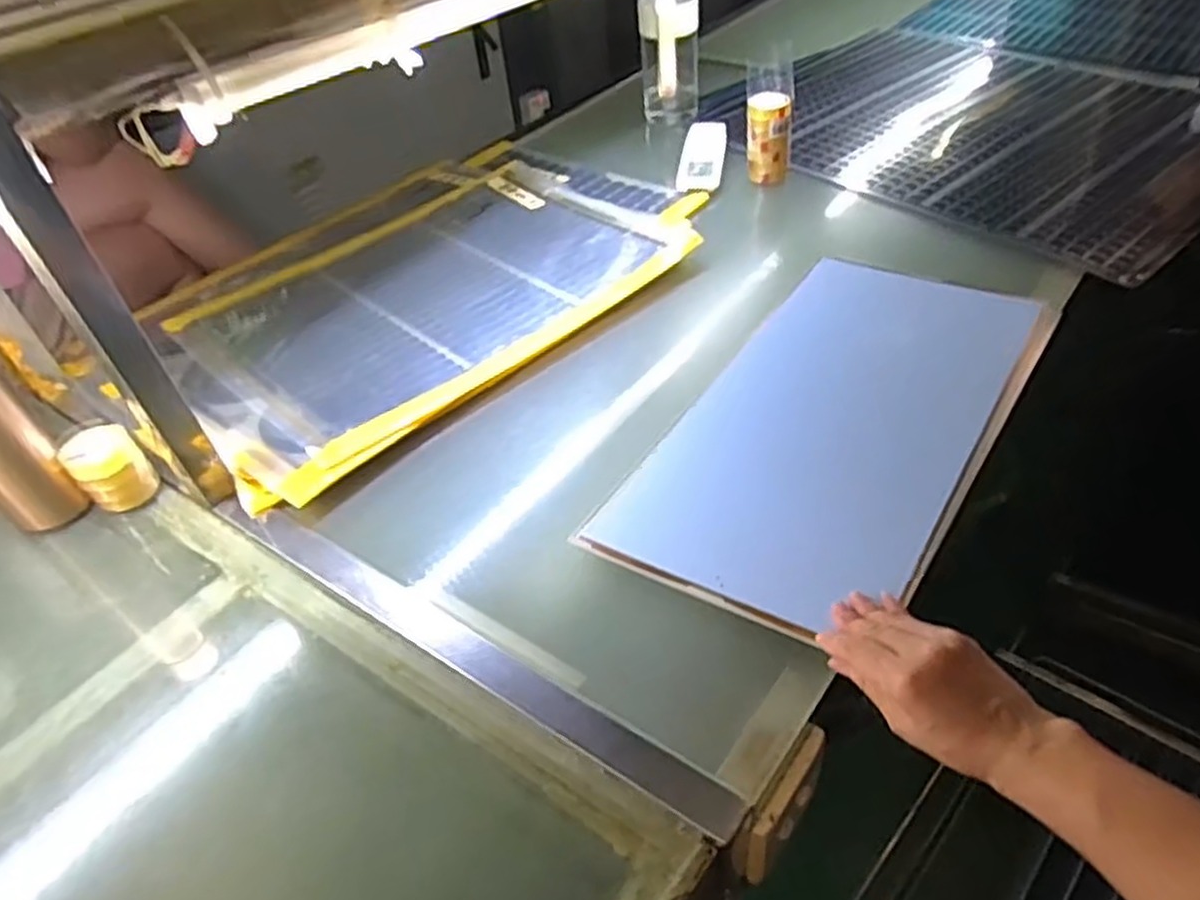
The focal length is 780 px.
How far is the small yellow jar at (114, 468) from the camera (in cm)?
64.1
